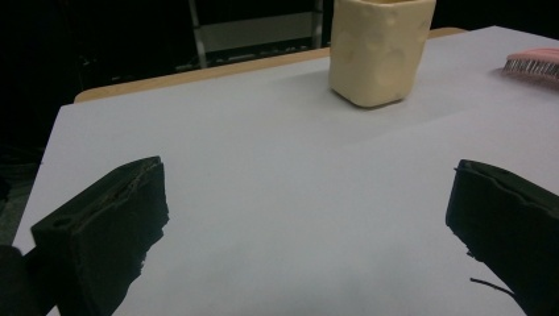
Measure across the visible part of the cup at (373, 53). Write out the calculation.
Physical size: about 9.6 cm
Opposite edges: (331, 53), (421, 53)
Size in pixels = 421 - 331 = 90 px
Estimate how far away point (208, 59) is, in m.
1.713
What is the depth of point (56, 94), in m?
1.215
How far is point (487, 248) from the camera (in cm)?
7.5
